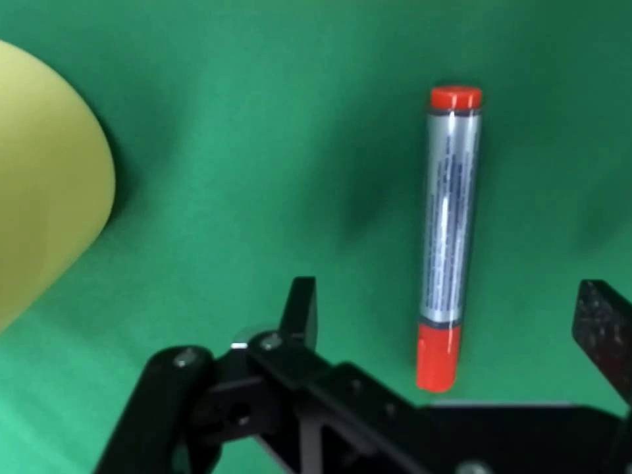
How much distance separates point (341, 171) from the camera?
0.189 metres

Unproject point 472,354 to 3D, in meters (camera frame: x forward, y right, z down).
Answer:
(0.227, 0.075, 0.057)

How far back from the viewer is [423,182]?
186mm

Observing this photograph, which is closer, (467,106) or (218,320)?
(467,106)

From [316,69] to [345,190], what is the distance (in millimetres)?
47

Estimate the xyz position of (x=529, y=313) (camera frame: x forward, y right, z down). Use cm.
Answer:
(21.5, 9.8, 3.5)

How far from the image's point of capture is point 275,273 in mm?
211

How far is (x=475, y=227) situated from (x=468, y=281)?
2.6cm

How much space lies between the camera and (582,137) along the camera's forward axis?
0.583 ft

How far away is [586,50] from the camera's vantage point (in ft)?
0.538

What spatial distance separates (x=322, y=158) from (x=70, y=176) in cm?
8.5

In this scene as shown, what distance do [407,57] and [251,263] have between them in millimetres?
104

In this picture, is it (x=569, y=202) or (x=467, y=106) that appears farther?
(x=569, y=202)

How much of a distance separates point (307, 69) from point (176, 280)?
106 mm

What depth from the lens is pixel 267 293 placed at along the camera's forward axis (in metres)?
0.216

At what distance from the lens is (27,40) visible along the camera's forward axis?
6.90 inches

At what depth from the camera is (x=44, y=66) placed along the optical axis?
0.175 m

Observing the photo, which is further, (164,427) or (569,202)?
(569,202)

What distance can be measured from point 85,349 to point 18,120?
127mm

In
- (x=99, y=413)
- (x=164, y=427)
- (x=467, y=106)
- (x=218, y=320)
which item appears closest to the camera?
(x=164, y=427)

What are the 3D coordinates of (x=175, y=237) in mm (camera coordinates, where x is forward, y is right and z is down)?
(206, -58, 0)

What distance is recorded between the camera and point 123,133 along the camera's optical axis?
0.188m

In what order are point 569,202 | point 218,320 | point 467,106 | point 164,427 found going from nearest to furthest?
point 164,427, point 467,106, point 569,202, point 218,320
